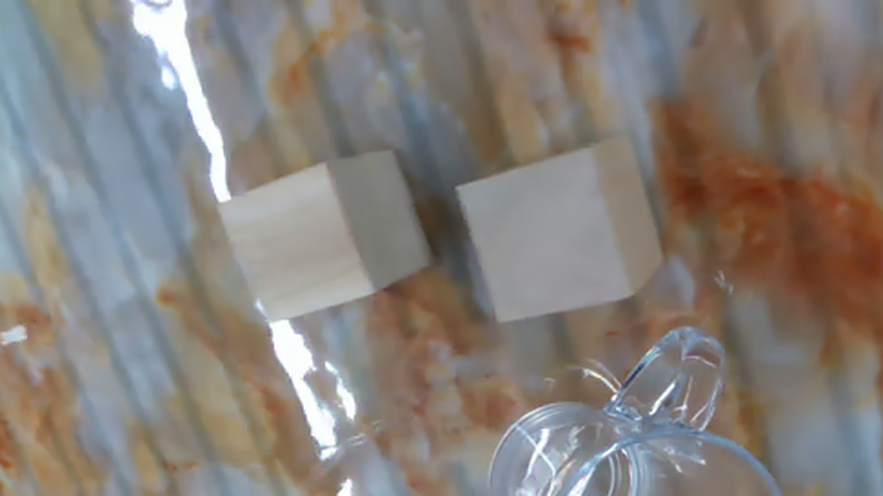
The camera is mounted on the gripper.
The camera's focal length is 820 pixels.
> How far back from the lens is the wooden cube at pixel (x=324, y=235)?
0.356 metres
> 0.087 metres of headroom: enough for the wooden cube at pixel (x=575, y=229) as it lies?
yes
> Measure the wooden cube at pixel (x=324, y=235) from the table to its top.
0.062 metres
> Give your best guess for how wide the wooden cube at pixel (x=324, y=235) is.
0.058 metres
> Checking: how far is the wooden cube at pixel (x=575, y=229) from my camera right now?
0.318 metres
